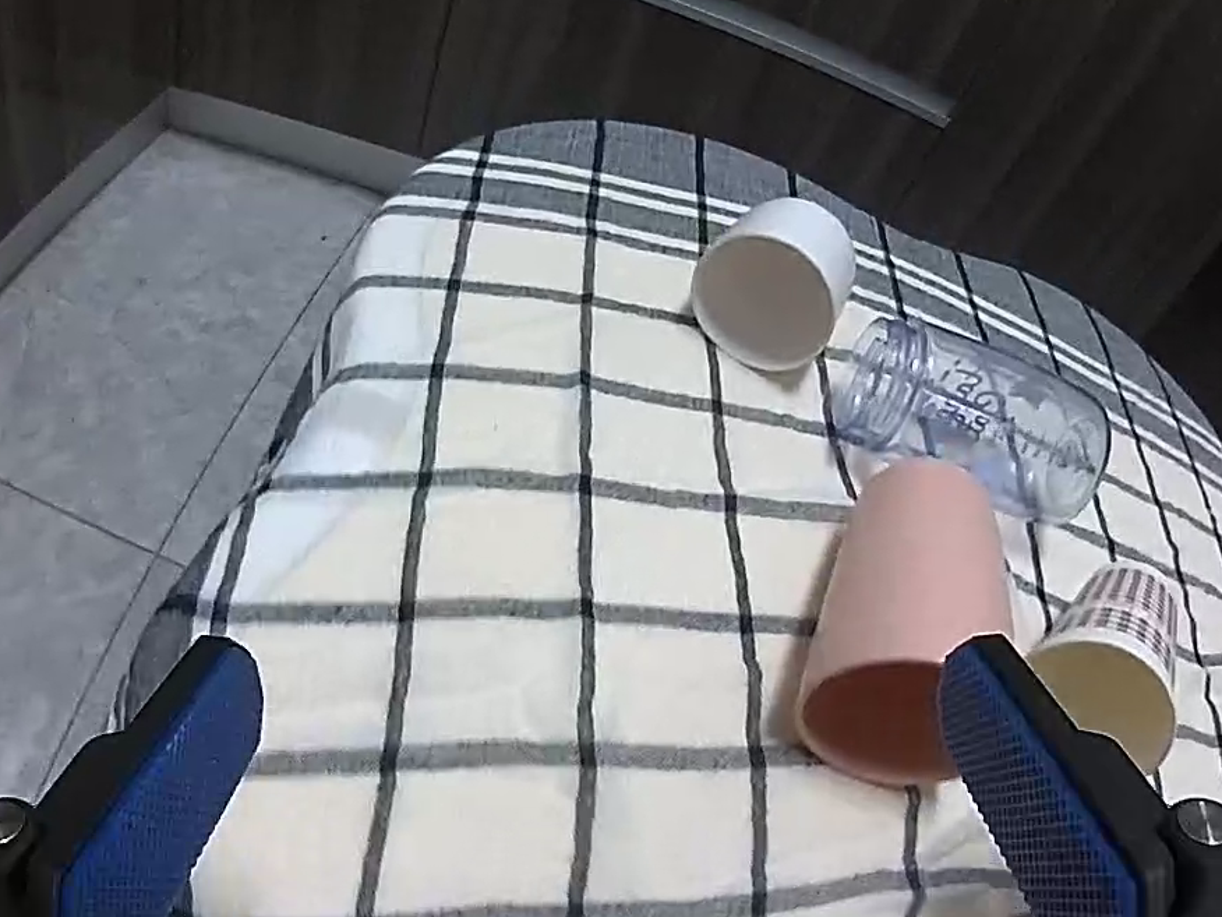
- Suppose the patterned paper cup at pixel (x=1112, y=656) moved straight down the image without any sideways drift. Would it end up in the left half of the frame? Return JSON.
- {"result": "no"}
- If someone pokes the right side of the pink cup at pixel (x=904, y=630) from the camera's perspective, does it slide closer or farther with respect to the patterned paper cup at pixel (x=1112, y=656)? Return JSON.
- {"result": "farther"}
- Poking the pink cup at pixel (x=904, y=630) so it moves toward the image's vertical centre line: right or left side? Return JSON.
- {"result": "right"}
